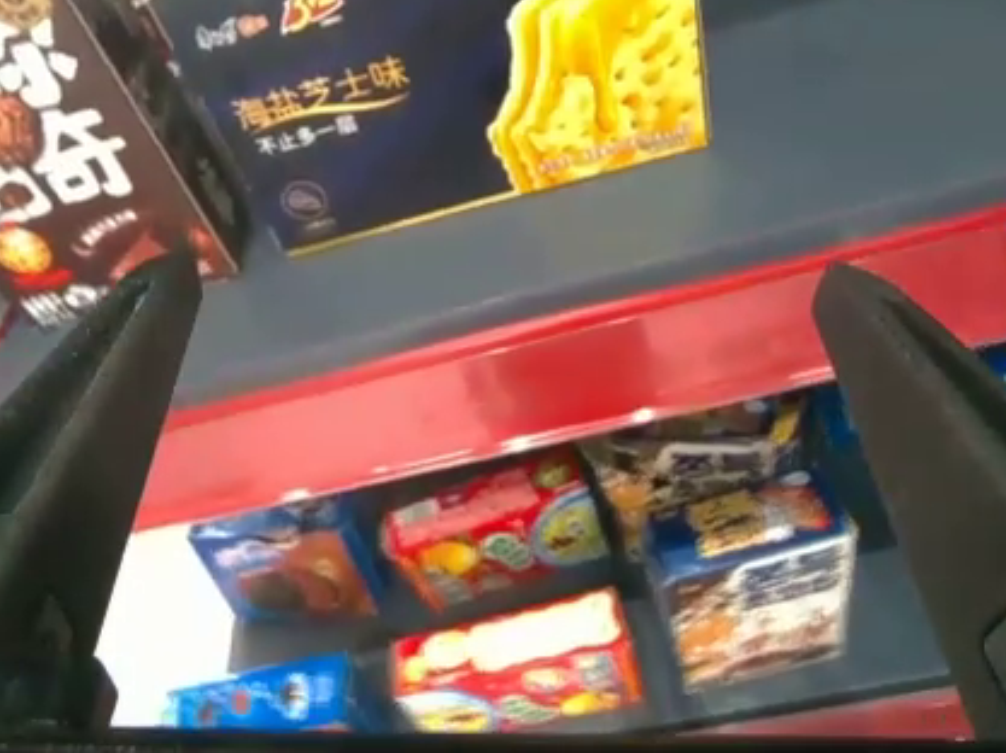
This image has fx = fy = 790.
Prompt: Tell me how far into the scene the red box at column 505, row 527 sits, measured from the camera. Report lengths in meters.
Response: 0.607 meters.

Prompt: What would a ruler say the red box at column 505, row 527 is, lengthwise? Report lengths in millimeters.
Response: 159 millimeters.

